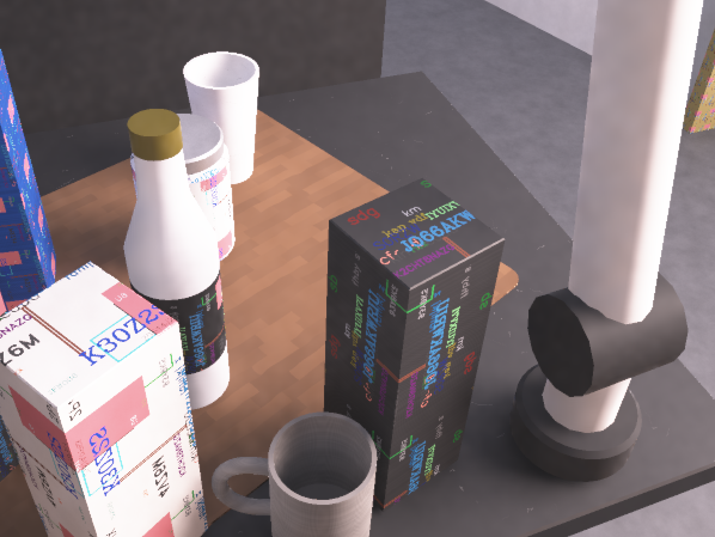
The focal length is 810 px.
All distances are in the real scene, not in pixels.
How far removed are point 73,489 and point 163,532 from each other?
0.299 feet

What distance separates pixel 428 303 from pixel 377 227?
0.051 meters

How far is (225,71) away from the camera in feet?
2.579

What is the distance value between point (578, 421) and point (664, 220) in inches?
6.37

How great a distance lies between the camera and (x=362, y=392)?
50.5 centimetres

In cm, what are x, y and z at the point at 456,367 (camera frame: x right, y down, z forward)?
(6.0, 6.1, 49.9)

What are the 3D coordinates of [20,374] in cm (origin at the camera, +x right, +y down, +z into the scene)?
(-15.4, 4.9, 37.6)

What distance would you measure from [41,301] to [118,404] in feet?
0.219

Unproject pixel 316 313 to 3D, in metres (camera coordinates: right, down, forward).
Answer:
(-0.035, 0.038, 0.686)

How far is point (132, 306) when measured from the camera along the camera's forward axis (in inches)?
16.18

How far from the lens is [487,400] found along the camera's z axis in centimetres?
62.9

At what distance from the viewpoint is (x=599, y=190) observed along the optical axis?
0.462 metres

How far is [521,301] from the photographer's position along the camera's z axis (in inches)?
27.96

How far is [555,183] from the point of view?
2372mm

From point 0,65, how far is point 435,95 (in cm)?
52.2

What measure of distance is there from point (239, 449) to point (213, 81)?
37.6cm

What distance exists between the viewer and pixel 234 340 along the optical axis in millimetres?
660

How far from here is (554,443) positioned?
22.10 inches
